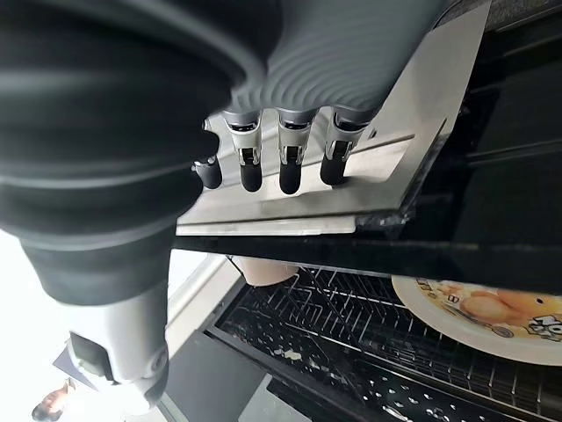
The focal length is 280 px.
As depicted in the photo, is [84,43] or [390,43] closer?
[84,43]

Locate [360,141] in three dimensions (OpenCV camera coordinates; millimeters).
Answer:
(61, -56, 183)

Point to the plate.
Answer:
[474,308]

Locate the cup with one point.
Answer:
(262, 268)

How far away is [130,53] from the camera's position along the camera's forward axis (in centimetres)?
4.3

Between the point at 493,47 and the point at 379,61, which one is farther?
the point at 493,47

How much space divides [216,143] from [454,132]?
0.467ft

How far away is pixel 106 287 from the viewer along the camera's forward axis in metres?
0.064

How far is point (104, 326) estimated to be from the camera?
85 mm

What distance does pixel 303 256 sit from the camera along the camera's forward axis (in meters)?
0.142

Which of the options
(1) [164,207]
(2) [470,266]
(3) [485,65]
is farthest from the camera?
(3) [485,65]

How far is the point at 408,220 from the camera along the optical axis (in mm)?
117

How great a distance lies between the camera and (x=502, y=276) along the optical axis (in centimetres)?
8.7

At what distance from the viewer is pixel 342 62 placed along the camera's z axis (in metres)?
0.072

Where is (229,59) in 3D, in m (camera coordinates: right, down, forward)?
(-0.007, -0.032, 0.054)

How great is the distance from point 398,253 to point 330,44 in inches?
3.18

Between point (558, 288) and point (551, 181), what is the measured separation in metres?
0.049

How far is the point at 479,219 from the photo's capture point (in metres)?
0.105

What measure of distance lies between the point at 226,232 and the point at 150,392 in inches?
4.07
